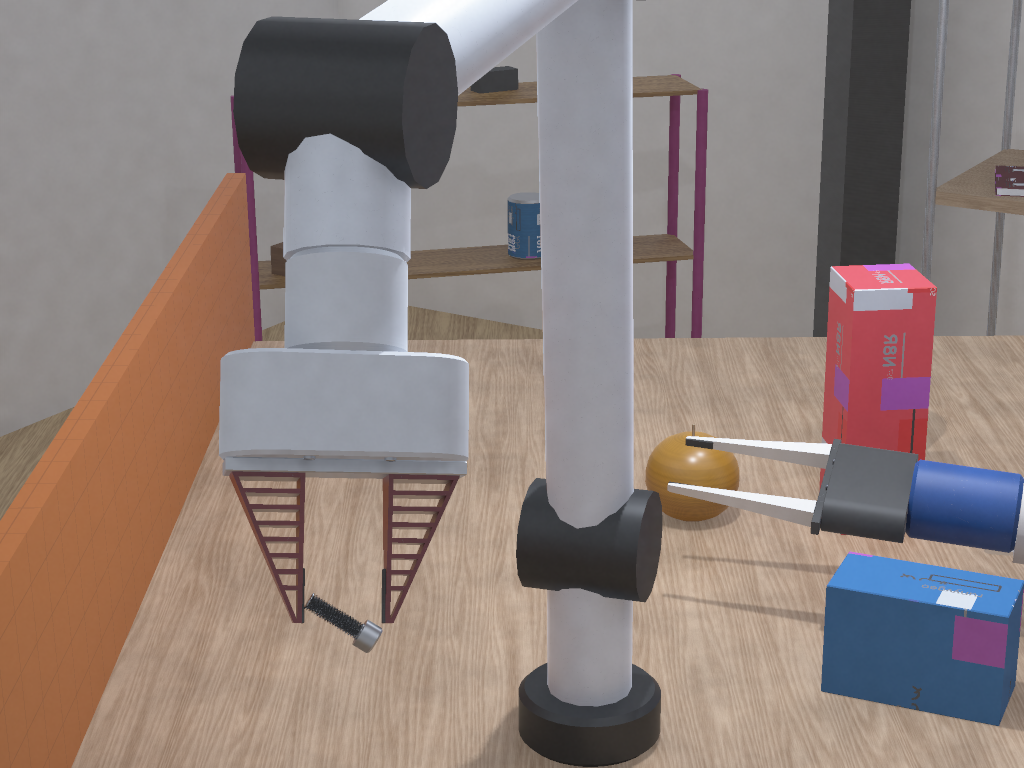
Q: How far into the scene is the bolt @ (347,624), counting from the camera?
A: approx. 2.6ft
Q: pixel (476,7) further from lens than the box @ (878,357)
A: no
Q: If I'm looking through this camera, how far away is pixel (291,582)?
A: approx. 4.8ft
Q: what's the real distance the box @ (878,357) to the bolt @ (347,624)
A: approx. 2.6ft
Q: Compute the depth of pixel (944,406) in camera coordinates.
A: approx. 6.0ft
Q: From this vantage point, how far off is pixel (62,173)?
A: approx. 14.1ft
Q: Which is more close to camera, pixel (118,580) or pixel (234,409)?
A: pixel (234,409)
